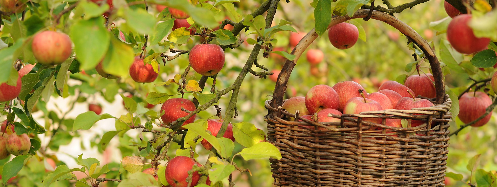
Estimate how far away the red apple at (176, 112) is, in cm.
364.5
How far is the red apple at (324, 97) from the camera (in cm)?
362.0
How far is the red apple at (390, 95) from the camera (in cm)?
366.9
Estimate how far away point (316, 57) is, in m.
5.83
